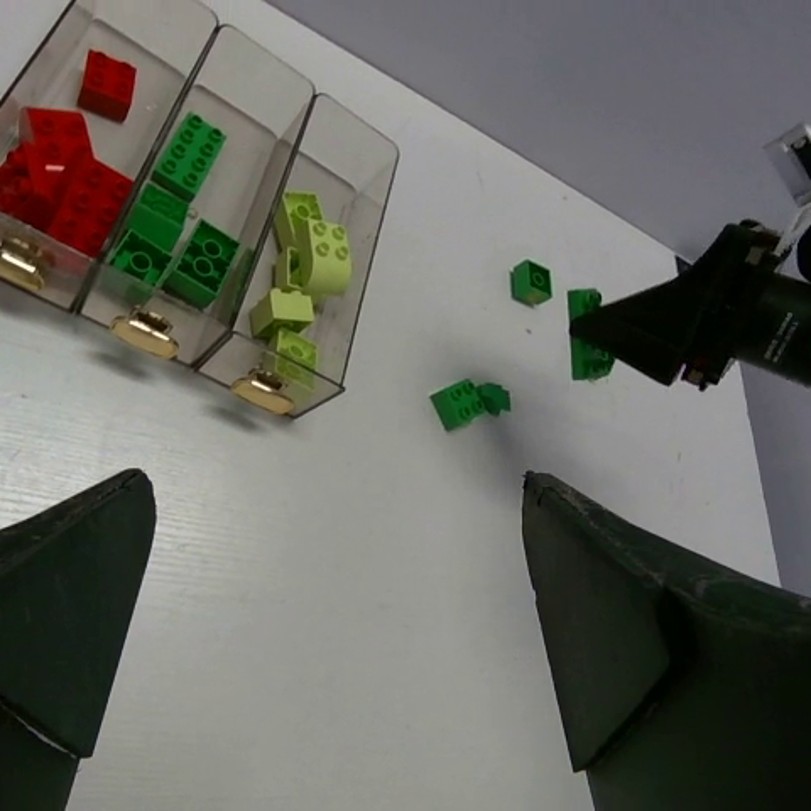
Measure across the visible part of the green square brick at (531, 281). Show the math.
Real size ≈ 4.3 cm
Opposite edges: (531, 261), (531, 304)
Size in the image = 304 - 261 = 43 px
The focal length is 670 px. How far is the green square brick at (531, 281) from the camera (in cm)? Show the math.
Distance = focal length · real size / size in the image = 670 · 4.3 / 43 = 67.0 cm
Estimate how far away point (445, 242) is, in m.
0.60
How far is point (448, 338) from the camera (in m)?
0.57
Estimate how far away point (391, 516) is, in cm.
48.2
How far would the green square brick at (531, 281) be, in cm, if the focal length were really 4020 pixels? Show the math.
Distance = focal length · real size / size in the image = 4020 · 4.3 / 43 = 402.0 cm
